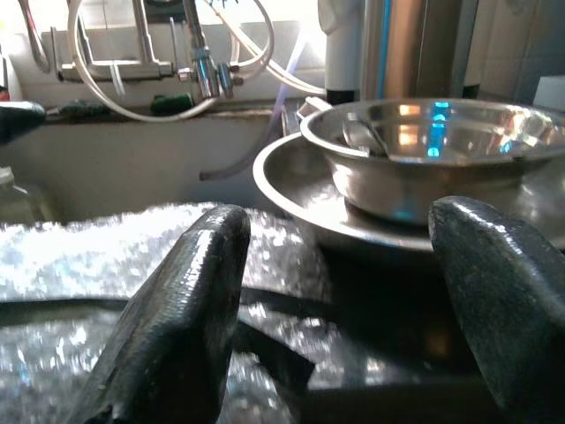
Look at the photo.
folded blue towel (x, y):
No folded blue towel in this image
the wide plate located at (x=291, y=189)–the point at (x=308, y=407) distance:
5.4 in
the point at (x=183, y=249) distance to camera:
2.8 in
